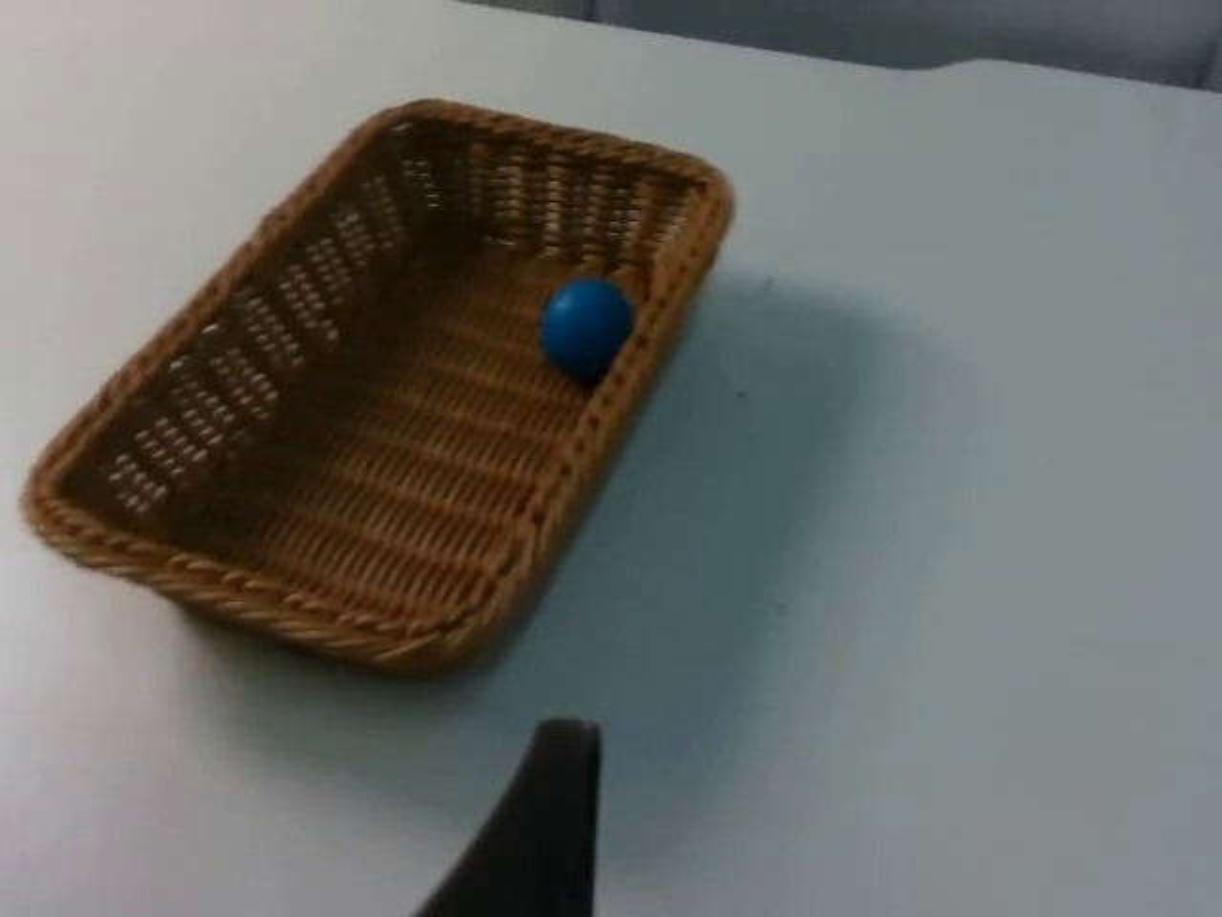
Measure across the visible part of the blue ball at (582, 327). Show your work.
True size ≈ 4.5 cm
Edges: (558, 366), (610, 284)
Size in the image = √((610 − 558)² + (366 − 284)²) = 97 px
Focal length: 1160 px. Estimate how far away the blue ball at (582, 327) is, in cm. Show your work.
Depth = focal length × true size ÷ size in the image = 1160 × 4.5 ÷ 97 = 53.8 cm
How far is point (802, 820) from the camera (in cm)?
40.8
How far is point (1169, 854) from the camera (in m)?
0.397
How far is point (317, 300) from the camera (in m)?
0.557
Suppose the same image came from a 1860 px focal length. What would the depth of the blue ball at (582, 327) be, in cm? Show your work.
Depth = focal length × true size ÷ size in the image = 1860 × 4.5 ÷ 97 = 86.3 cm
